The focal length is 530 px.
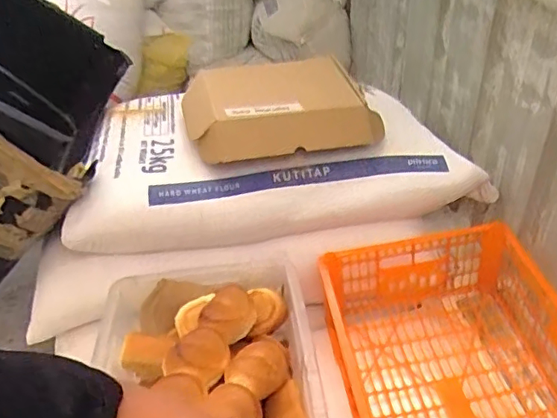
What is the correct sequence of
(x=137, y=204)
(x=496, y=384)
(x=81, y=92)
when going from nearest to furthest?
(x=496, y=384) < (x=137, y=204) < (x=81, y=92)

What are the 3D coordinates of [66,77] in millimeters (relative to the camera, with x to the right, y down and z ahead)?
(-435, -271, 1129)

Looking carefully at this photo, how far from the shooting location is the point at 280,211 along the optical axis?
88.8 centimetres

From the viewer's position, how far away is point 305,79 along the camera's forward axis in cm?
106.6

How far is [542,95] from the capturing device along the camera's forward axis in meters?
0.78

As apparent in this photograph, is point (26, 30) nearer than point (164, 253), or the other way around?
point (164, 253)

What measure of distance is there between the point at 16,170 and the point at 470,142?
0.80m

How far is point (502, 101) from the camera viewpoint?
2.932 ft

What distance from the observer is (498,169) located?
92.2 centimetres

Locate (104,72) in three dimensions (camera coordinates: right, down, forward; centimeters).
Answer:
(-35.7, -28.2, 112.4)

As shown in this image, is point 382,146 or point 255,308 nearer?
point 255,308

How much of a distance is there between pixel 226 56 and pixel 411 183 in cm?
93.8

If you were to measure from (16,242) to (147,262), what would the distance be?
0.20 meters

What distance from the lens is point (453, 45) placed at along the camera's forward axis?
1.03 metres

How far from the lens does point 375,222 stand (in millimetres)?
935

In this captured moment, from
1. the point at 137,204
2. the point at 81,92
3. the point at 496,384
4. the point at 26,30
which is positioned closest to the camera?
the point at 496,384

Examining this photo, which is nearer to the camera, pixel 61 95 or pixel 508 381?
pixel 508 381

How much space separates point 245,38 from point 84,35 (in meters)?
0.71

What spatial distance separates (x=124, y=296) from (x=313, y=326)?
32.5 cm

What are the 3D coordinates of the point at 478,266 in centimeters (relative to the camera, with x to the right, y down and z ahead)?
(34.8, 10.1, 90.8)

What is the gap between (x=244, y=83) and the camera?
103.8cm

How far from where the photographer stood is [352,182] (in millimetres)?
913

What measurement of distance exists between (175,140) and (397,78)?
0.64 metres
